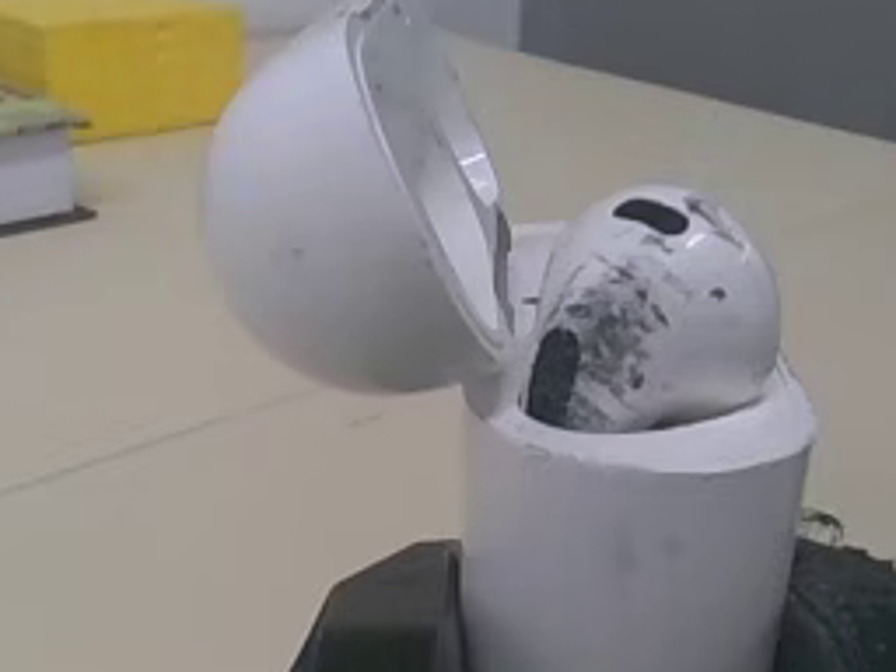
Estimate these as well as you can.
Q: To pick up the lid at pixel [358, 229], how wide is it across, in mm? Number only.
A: 17
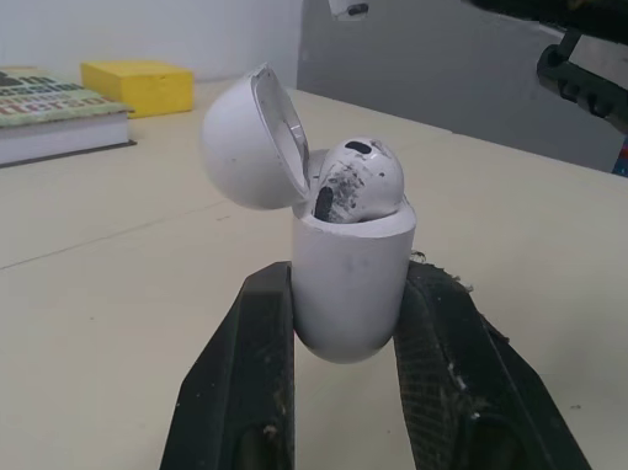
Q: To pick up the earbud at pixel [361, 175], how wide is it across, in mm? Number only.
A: 13
